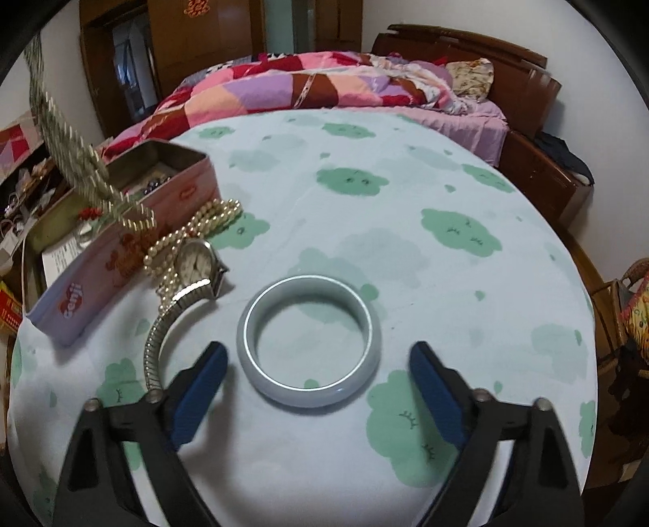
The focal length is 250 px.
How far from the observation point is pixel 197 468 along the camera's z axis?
8.3cm

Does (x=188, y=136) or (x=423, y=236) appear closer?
(x=423, y=236)

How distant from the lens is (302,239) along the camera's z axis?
6.82 inches

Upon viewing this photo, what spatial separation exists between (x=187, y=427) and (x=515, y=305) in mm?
195

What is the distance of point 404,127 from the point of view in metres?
0.290

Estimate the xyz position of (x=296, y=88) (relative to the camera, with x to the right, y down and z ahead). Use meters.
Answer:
(-0.073, -0.687, 0.718)

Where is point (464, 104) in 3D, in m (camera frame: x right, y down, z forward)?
(0.769, -0.898, 0.889)

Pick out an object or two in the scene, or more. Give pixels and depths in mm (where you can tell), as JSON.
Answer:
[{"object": "pale jade bangle", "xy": [308, 345]}, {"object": "wristwatch", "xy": [195, 264], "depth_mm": 144}, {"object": "pearl necklace", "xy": [195, 231]}, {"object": "open pink tin", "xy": [122, 260], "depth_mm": 141}, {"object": "chain", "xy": [77, 162]}, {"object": "round table", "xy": [446, 284], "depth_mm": 145}]

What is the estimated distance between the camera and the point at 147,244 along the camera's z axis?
156 mm

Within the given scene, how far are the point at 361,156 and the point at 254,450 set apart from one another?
268 millimetres

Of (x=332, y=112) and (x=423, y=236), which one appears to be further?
(x=332, y=112)

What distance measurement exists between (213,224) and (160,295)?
0.069m

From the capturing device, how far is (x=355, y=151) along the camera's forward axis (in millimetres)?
247

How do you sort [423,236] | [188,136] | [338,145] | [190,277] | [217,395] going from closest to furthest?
[217,395], [190,277], [423,236], [338,145], [188,136]

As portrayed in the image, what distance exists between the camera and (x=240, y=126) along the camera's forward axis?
0.306 metres

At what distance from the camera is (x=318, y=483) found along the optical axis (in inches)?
3.24

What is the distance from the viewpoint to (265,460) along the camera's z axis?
8.9cm

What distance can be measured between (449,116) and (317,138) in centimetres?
105.1
